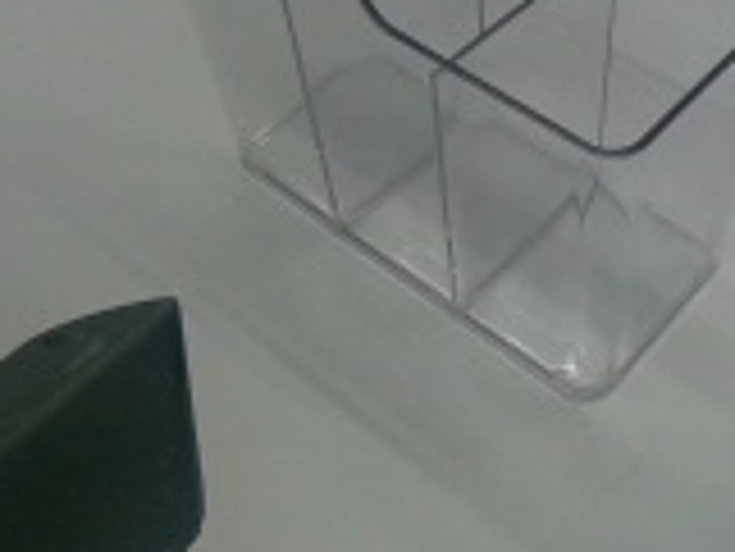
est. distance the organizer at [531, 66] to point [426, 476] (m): 0.09
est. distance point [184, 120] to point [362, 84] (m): 0.11
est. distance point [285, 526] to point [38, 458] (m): 0.16
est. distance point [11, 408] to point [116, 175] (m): 0.23
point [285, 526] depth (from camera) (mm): 223
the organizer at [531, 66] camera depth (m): 0.21
